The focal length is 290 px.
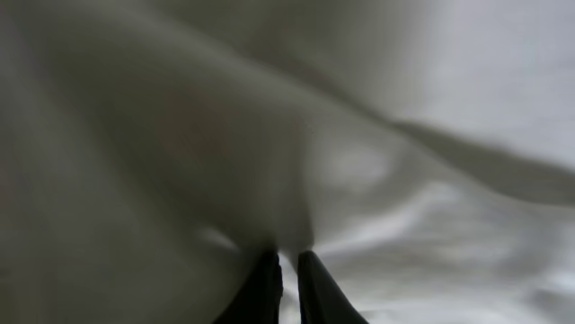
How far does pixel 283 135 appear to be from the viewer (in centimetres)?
9.0

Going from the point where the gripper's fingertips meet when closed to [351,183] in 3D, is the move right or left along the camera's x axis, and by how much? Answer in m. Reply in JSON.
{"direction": "right", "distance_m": 0.023}

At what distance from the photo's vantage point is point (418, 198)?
0.388 feet

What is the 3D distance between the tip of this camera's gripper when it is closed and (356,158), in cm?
4.3

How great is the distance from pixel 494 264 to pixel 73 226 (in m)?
0.191

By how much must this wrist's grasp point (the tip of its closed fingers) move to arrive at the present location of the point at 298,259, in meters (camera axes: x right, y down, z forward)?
(0.004, 0.004, 0.017)

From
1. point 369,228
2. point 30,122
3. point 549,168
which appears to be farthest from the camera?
point 549,168

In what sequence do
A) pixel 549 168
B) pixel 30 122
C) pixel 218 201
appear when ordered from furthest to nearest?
pixel 549 168
pixel 218 201
pixel 30 122

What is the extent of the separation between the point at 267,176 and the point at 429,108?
6.2cm

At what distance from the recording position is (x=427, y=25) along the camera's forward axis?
0.090 metres

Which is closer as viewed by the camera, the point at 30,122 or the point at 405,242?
the point at 30,122

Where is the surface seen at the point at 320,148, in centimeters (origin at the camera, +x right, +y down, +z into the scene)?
(1.0, -0.5, 9.6)

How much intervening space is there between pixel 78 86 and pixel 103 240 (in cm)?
4.7

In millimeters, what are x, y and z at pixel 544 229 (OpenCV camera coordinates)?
(137, 36, 156)

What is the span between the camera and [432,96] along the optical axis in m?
0.101

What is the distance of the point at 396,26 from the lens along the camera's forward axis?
0.087m

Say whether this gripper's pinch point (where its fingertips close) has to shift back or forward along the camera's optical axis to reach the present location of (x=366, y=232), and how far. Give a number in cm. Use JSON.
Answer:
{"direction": "forward", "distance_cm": 2.2}

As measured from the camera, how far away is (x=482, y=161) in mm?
122

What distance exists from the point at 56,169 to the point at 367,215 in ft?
0.332

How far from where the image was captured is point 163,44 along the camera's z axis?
71mm

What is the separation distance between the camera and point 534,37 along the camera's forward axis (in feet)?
0.340

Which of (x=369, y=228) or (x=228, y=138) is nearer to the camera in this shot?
(x=228, y=138)

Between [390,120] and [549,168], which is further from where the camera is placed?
[549,168]

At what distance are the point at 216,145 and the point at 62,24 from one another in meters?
0.044

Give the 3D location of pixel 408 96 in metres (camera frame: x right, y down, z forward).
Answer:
(0.040, -0.022, 0.098)

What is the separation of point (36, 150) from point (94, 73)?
26 millimetres

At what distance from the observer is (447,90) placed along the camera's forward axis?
102 mm
